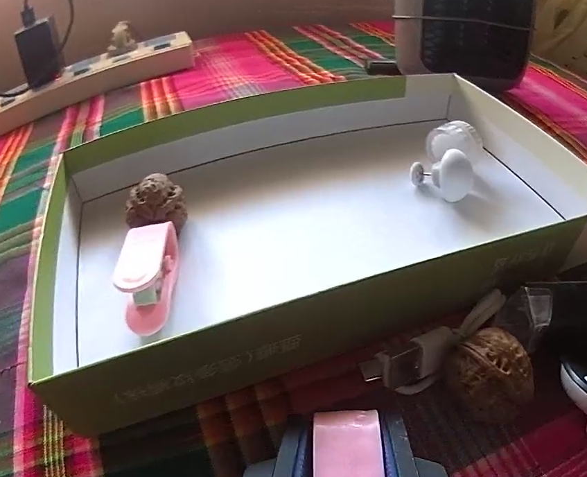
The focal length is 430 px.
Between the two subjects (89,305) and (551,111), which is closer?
(89,305)

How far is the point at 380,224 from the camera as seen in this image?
7.51 inches

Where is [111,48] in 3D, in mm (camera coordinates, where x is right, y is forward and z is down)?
(-189, 384, -202)

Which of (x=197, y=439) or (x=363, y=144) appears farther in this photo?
(x=363, y=144)

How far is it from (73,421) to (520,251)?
16.1 cm

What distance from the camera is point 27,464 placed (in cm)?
11.3

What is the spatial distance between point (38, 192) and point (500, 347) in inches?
10.60

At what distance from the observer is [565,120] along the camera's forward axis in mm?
298

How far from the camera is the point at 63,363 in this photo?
0.125 m

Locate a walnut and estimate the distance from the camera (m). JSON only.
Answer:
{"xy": [156, 202], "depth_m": 0.175}

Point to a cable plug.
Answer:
(398, 365)

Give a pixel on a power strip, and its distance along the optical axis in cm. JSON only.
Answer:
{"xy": [86, 73], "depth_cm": 35.7}

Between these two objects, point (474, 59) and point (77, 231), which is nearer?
point (77, 231)

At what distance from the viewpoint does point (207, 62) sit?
0.406 m

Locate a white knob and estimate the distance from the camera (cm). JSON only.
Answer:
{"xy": [450, 177], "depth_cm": 19.3}

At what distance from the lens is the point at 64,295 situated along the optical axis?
0.152m

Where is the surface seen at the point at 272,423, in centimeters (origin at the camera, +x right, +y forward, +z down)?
(-0.7, 12.4, 5.7)

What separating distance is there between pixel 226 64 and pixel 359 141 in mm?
212

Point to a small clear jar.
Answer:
[454,139]

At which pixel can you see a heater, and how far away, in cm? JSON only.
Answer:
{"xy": [464, 14], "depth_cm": 27.9}

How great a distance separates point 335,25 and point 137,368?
52.4 centimetres

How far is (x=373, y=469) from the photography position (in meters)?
0.092

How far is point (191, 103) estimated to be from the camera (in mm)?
312
